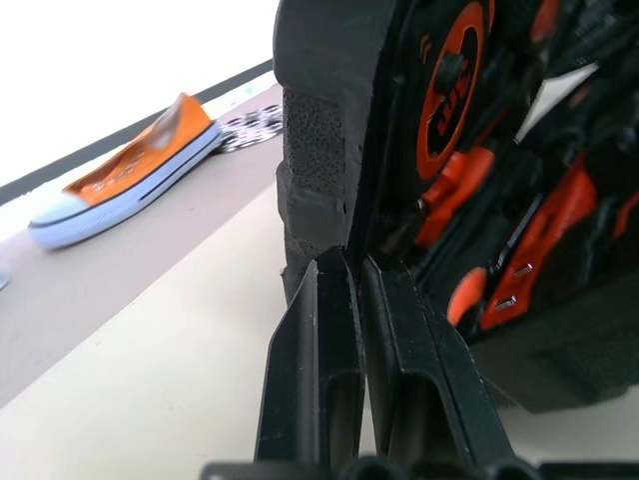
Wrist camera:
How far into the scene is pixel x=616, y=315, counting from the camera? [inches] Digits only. 3.7
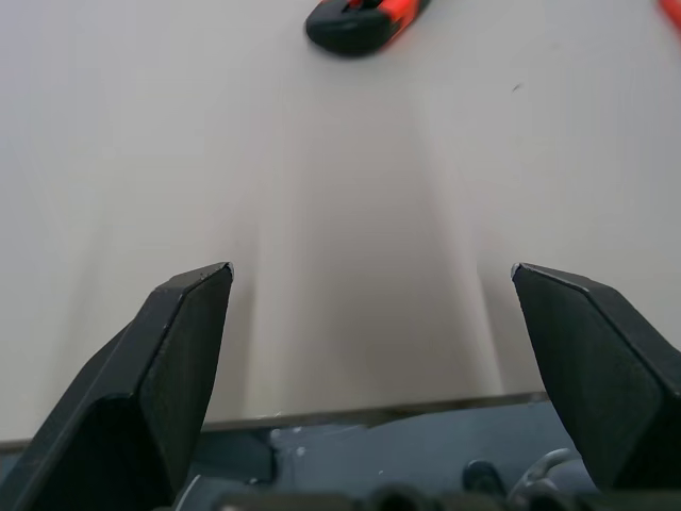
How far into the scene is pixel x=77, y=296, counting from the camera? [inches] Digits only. 4.9
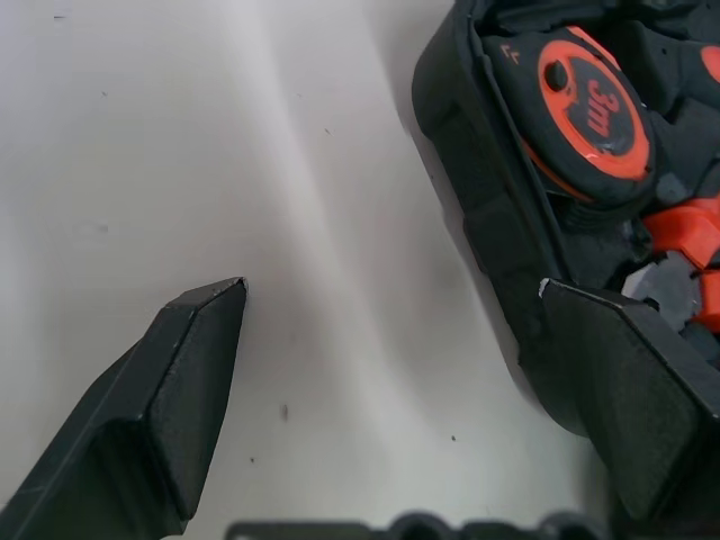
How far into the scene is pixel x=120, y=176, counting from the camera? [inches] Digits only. 3.8
